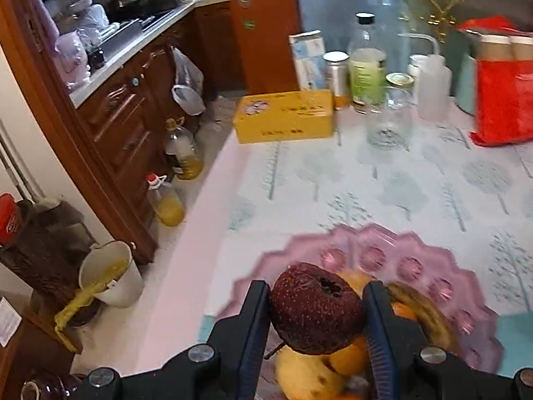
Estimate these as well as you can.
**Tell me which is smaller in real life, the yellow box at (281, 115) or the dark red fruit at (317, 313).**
the dark red fruit

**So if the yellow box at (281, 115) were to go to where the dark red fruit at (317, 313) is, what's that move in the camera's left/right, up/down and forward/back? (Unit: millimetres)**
56 millimeters right; 195 millimeters down; 482 millimeters back

